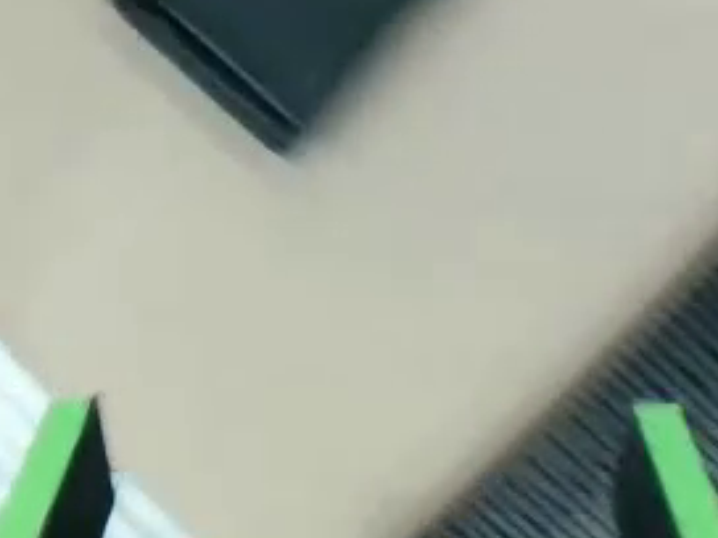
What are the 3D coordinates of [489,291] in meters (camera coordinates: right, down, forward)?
(0.068, 0.012, 0.489)

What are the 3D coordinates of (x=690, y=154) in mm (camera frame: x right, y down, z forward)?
(168, -56, 455)

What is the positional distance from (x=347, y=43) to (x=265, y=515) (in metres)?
0.272

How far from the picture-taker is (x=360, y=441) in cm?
51.7

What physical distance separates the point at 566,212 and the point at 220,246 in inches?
7.37

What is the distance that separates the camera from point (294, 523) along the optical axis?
21.02 inches

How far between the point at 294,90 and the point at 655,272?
0.212m

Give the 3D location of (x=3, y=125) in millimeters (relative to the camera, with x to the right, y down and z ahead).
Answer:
(-211, -82, 528)

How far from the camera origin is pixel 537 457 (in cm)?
47.6

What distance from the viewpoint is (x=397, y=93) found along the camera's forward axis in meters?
0.479

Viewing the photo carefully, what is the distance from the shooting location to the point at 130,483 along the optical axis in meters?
0.697

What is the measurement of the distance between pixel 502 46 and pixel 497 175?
66mm

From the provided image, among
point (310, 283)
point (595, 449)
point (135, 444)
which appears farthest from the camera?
point (135, 444)

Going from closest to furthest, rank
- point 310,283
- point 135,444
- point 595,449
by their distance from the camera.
point 595,449
point 310,283
point 135,444

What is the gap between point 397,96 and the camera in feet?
1.572

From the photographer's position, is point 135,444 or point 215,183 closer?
point 215,183

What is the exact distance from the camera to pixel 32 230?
21.04 inches

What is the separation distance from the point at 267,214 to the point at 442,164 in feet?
0.321

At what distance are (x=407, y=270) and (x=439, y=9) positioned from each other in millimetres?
137

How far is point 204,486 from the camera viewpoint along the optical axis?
0.541 meters

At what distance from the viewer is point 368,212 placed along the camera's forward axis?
1.620ft

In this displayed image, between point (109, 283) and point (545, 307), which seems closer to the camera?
point (545, 307)
